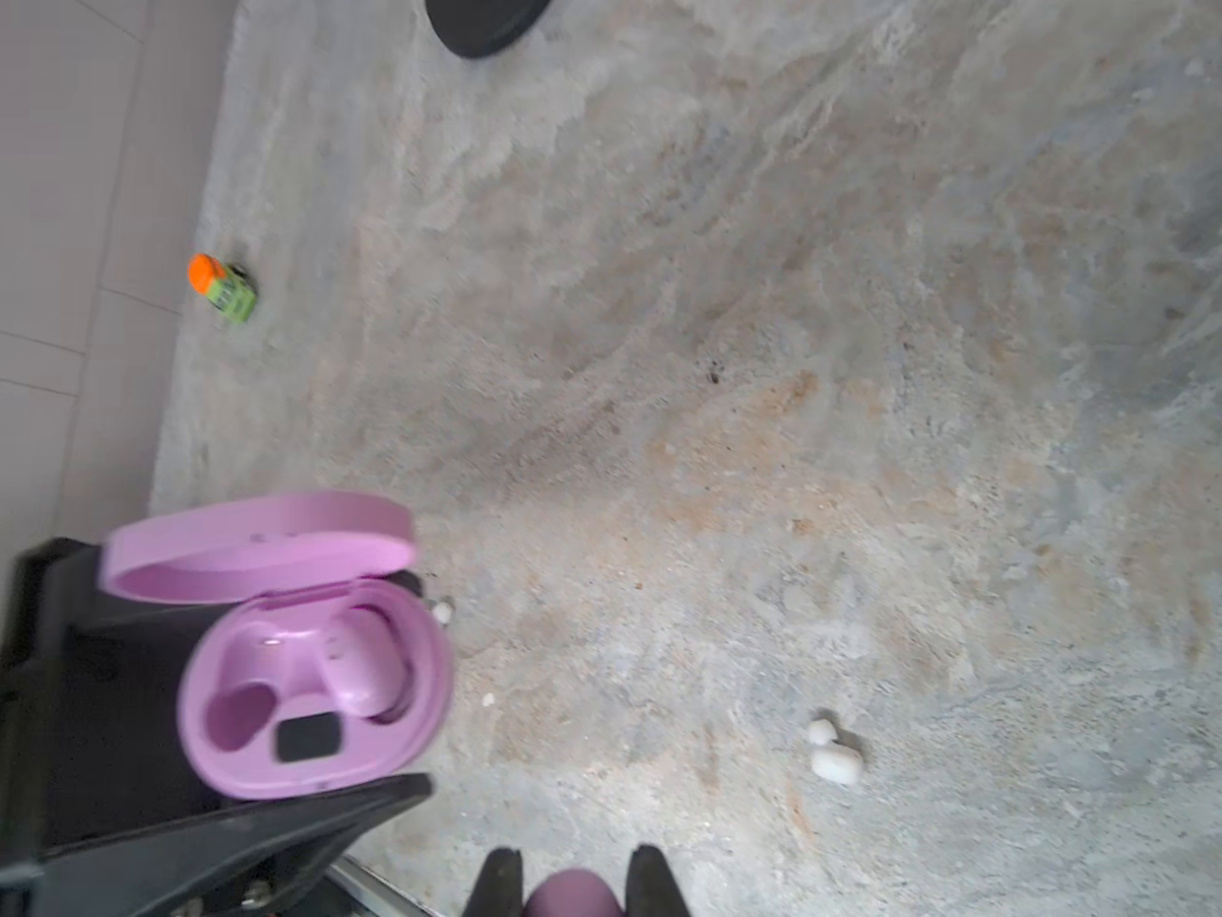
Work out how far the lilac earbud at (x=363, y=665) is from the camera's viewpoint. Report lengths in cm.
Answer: 13.3 cm
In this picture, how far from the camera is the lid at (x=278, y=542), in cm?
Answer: 12.2 cm
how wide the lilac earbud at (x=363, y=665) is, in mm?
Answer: 16 mm
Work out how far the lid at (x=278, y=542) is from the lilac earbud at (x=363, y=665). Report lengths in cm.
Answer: 2.9 cm
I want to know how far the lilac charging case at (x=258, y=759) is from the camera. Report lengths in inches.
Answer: 5.4 in
